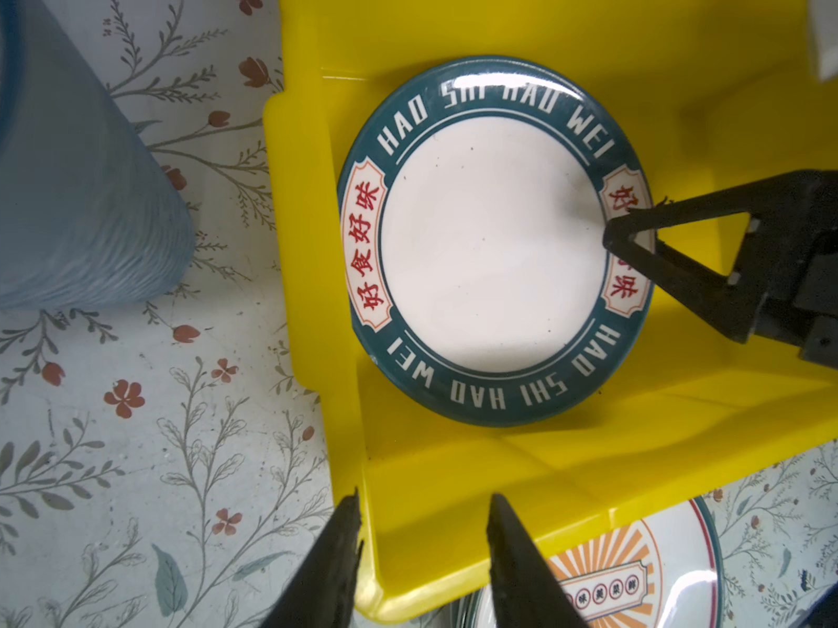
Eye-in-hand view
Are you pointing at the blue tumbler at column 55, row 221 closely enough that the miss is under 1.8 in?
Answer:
No.
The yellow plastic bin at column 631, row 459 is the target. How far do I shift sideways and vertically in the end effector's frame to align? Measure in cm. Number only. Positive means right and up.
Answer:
[11.1, -5.8]
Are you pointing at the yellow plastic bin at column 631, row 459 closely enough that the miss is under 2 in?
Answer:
No.
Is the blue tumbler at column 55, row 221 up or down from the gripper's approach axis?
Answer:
up
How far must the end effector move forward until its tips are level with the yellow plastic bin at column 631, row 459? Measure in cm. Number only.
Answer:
7.0
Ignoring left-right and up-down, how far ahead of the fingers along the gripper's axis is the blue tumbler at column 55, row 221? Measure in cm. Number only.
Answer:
1.8
